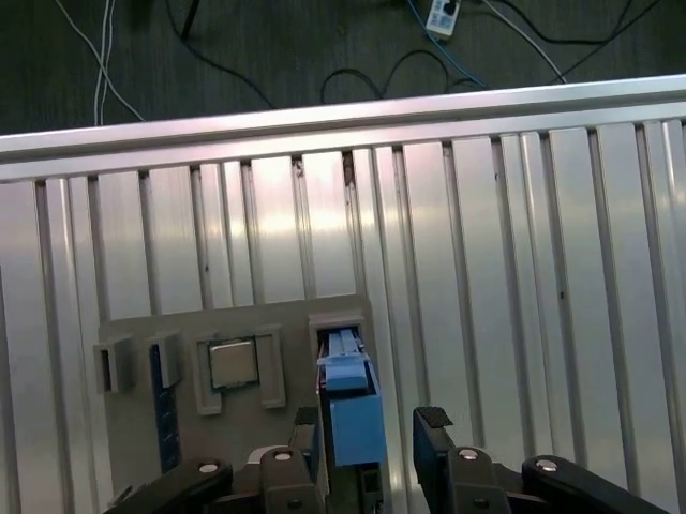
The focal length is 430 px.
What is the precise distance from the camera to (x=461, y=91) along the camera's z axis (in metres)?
1.203

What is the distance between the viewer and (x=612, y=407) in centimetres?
33.6

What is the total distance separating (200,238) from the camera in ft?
1.101

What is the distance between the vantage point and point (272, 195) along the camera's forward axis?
33.4cm

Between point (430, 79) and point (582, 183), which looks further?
point (430, 79)

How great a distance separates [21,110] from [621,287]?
57.25 inches

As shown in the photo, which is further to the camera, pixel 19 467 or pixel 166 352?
pixel 19 467

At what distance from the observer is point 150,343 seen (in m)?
0.295

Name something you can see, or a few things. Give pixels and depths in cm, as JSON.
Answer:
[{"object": "disk", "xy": [348, 411], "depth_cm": 17.1}, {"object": "matte grey holder", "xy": [130, 429], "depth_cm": 31.6}, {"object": "small square chip", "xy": [233, 365], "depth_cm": 31.0}]

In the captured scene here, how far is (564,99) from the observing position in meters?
0.340

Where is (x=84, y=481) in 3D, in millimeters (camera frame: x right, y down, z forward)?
(-196, 168, 322)

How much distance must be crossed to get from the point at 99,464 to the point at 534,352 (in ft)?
1.145

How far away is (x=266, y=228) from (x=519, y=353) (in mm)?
223

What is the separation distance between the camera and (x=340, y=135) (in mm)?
335

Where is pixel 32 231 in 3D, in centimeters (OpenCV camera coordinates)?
(-23.9, -2.3, 32.7)

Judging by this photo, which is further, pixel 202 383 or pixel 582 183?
pixel 582 183

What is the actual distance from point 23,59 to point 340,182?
1.316 meters

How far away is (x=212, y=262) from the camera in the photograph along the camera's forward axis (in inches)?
13.05
